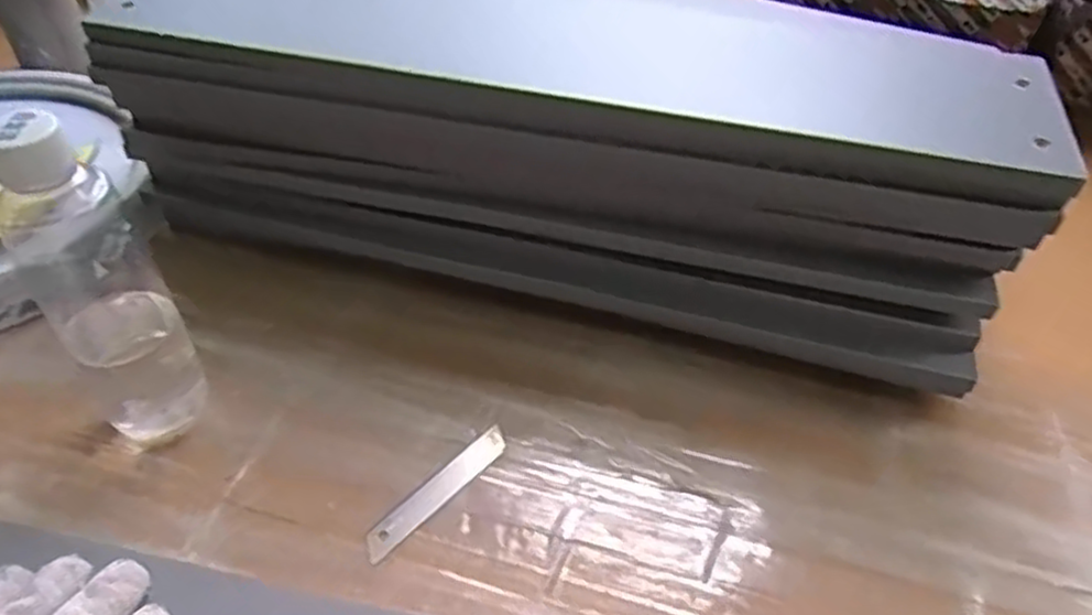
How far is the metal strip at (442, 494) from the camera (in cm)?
42.3
